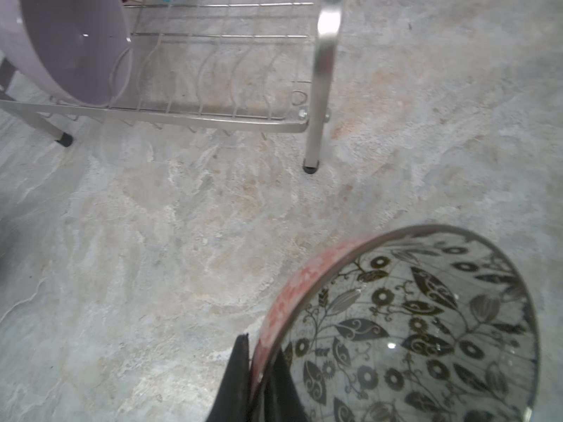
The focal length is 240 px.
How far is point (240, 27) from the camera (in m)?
0.303
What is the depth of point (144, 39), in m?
0.324
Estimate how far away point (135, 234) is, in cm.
26.1
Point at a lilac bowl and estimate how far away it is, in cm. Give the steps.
Location: (68, 24)
Opposite edges: (4, 53), (132, 53)
Size in the image = 132 - 4 = 128 px
Actual size ≈ 11.2 cm
Distance = focal length · actual size / size in the image = 240 · 11.2 / 128 = 21.0 cm
